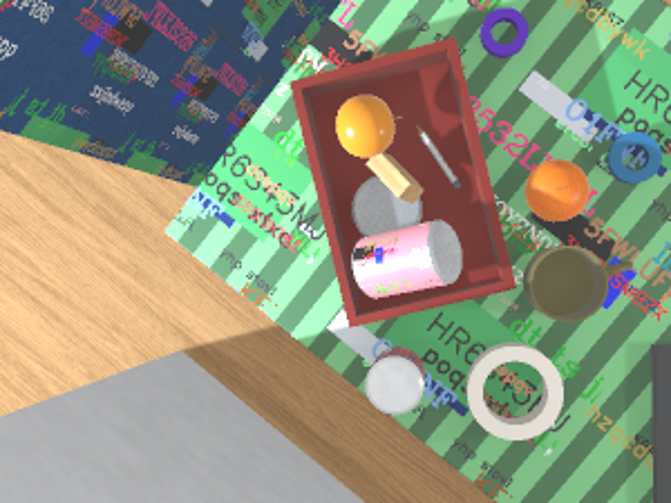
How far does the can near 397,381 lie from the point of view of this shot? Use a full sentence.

In this image, the depth of the can near 397,381 is roughly 106.6cm.

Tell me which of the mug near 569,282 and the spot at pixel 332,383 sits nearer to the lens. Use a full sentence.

The mug near 569,282 and the spot at pixel 332,383 differ in depth, and the closer of them is the mug near 569,282.

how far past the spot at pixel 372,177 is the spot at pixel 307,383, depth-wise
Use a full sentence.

Seen from the camera, the spot at pixel 307,383 lies further off than the spot at pixel 372,177 by about 86.9cm.

